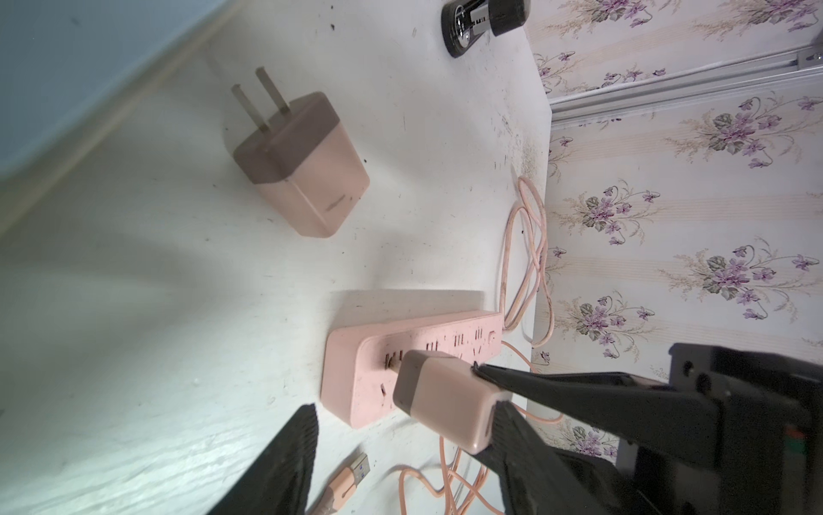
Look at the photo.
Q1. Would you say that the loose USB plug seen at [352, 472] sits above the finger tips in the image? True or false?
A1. False.

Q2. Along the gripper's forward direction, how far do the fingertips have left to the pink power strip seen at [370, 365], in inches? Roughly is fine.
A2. Still 2 inches.

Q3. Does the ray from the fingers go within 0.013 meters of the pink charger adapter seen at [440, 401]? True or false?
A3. False

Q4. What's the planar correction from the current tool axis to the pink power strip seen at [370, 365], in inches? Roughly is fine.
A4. The in-plane displacement from the gripper axis to the pink power strip seen at [370, 365] amounts to 1 inch to the left and 1 inch down.

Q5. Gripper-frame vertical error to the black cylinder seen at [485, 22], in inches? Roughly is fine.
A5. The up/down move of the end effector in its own frame that lines it up with the black cylinder seen at [485, 22] is 5 inches up.

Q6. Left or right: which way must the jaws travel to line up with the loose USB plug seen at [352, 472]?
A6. The loose USB plug seen at [352, 472]? left.

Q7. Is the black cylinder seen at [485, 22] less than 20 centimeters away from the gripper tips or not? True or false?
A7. False

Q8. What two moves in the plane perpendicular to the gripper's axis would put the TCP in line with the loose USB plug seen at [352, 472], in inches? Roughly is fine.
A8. The in-plane displacement from the gripper axis to the loose USB plug seen at [352, 472] amounts to 1 inch left and 4 inches down.

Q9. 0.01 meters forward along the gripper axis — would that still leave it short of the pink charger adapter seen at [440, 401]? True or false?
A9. True

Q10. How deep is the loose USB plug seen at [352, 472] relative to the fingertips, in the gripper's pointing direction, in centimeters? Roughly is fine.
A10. 4 centimeters more.

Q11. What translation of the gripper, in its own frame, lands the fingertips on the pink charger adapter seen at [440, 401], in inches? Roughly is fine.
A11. You'd move 1 inch right, 1 inch down and 1 inch forward.

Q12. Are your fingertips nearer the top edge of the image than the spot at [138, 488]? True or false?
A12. True.

